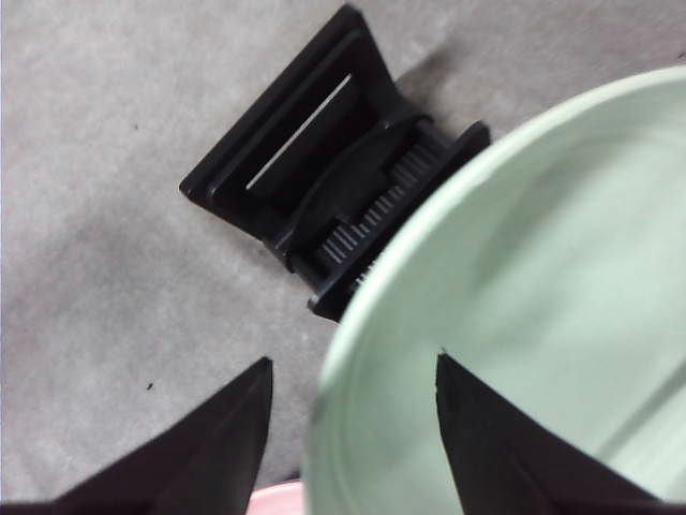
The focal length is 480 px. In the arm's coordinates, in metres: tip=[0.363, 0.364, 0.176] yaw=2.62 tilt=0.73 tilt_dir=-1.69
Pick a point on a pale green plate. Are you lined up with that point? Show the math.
Pale green plate: at (539, 267)
Going straight down, the gripper lands at: (355, 372)
Error right in the picture ≈ 0.049 m
Error up in the picture ≈ 0.036 m
Picture right, in the arm's axes = (cos(yaw), sin(yaw)) = (cos(2.62), sin(2.62)) = (-0.867, 0.498)
Picture up, in the arm's axes = (-sin(yaw), cos(yaw)) = (-0.498, -0.867)
Move = error right × picture right + error up × picture up = 0.049 × (-0.867, 0.498) + 0.036 × (-0.498, -0.867) = (-0.060, -0.007) m
Goal = tip + move = (0.363, 0.364) + (-0.060, -0.007) = (0.303, 0.357) m
Distance to move = √((-0.060)² + (-0.007)²) = 0.060 m
Lined up (within 0.02 m)? 0.060 ≥ 0.02, so no
